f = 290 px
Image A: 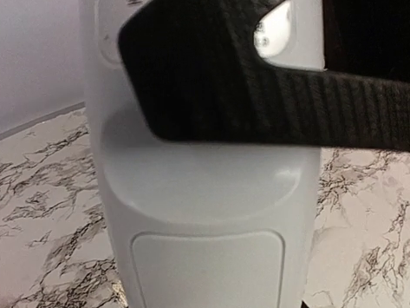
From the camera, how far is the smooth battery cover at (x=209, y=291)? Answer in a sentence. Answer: The smooth battery cover at (x=209, y=291) has a depth from the camera of 0.052 metres.
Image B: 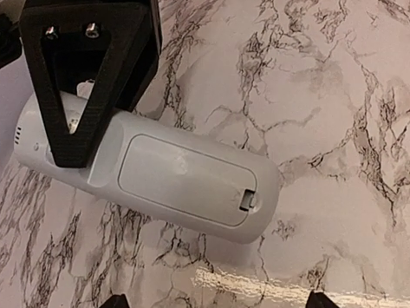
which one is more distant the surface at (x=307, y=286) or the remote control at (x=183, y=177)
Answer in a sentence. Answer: Of the surface at (x=307, y=286) and the remote control at (x=183, y=177), the one sitting further away is the surface at (x=307, y=286).
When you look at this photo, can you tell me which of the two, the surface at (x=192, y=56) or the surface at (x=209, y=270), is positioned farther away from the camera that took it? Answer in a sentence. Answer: Out of the surface at (x=192, y=56) and the surface at (x=209, y=270), the one further from the camera is the surface at (x=192, y=56).
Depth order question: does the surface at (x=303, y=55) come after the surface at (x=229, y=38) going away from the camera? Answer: No
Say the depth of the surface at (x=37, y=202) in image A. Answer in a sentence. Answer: The image puts the surface at (x=37, y=202) in image A at a depth of 0.343 metres.
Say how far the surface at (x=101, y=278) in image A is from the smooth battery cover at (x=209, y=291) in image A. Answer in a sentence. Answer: The distance from the surface at (x=101, y=278) in image A to the smooth battery cover at (x=209, y=291) in image A is 0.289 metres.
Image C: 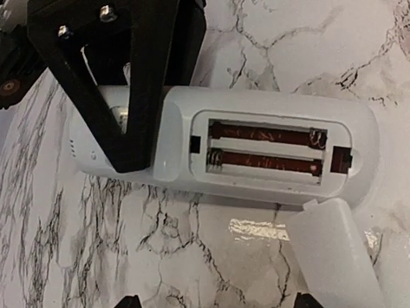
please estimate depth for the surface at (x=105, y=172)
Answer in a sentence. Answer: The depth of the surface at (x=105, y=172) is 0.130 metres.
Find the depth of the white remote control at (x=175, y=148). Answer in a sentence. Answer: The distance from the camera to the white remote control at (x=175, y=148) is 0.116 metres.
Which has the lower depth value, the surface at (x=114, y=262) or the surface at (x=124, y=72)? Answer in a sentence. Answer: Weighing the surface at (x=114, y=262) against the surface at (x=124, y=72) for camera distance, the nearer is the surface at (x=124, y=72).
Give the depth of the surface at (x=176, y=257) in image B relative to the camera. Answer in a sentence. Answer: The camera sees the surface at (x=176, y=257) in image B at a depth of 0.233 metres.
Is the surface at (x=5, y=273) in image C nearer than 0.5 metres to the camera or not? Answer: Yes
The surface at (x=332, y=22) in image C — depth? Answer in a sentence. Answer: Along the camera's viewing axis, the surface at (x=332, y=22) in image C is 0.150 metres out.
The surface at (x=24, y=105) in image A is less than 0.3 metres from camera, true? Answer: No
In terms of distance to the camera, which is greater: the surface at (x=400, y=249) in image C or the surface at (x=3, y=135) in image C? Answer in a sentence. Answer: Depth comparison of the surface at (x=400, y=249) in image C and the surface at (x=3, y=135) in image C: the farther is the surface at (x=3, y=135) in image C.
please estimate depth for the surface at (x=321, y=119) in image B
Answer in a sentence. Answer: The distance between the lens and the surface at (x=321, y=119) in image B is 0.239 metres.
